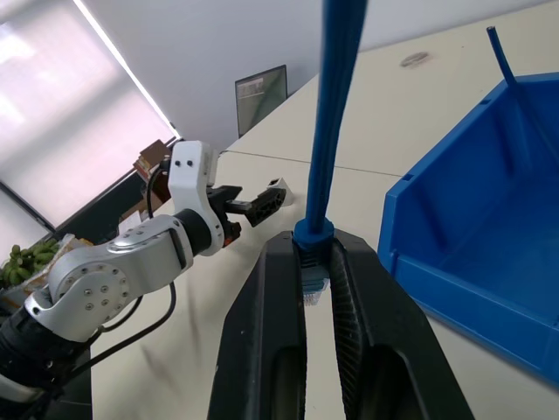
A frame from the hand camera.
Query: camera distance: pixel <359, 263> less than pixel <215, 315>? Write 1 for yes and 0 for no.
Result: 1
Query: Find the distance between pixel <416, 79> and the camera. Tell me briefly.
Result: The camera is 55.3 cm from pixel <416, 79>.
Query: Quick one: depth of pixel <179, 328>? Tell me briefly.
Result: Its depth is about 37.0 cm.
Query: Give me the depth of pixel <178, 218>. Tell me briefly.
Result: Close to 32.9 cm.
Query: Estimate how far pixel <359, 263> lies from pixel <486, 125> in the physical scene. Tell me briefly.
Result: Roughly 22.6 cm.
